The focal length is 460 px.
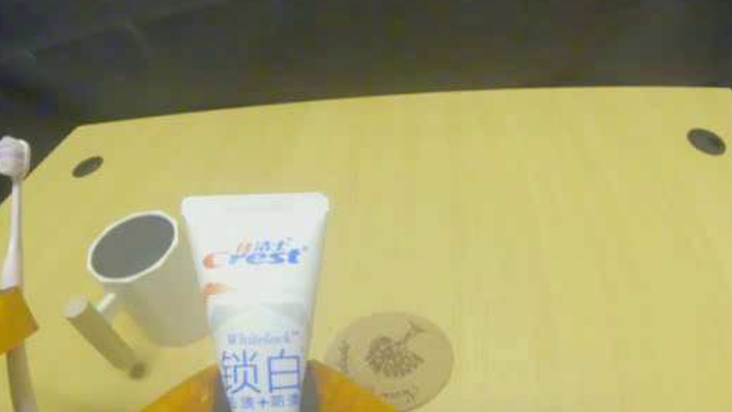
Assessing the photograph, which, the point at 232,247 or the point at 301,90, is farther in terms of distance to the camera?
the point at 301,90

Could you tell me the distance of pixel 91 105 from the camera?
2.737 feet

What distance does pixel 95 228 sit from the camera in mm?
515

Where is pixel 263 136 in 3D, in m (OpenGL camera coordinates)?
(-0.150, 0.118, -0.649)

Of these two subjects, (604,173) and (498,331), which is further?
(604,173)

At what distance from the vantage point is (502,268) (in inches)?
15.24

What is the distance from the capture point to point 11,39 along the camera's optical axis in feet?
2.407

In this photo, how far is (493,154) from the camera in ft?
1.714

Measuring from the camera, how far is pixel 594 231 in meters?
0.399

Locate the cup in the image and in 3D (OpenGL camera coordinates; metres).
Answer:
(148,275), at (-0.152, -0.059, -0.290)

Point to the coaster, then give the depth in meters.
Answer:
(389, 352), 0.340 meters

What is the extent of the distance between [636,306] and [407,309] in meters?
0.203

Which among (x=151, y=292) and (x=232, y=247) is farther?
(x=151, y=292)

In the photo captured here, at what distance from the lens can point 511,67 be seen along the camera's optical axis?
613 millimetres

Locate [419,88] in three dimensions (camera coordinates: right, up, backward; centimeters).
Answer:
(8.8, 20.0, -67.0)

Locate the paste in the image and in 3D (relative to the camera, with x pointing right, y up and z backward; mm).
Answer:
[257,296], at (-30, -30, -124)

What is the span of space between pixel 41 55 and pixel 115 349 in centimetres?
86.1

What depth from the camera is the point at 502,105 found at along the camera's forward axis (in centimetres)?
60.9

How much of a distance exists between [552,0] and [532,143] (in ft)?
0.757

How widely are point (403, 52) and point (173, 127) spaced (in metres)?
0.416

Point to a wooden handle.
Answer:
(102, 335)
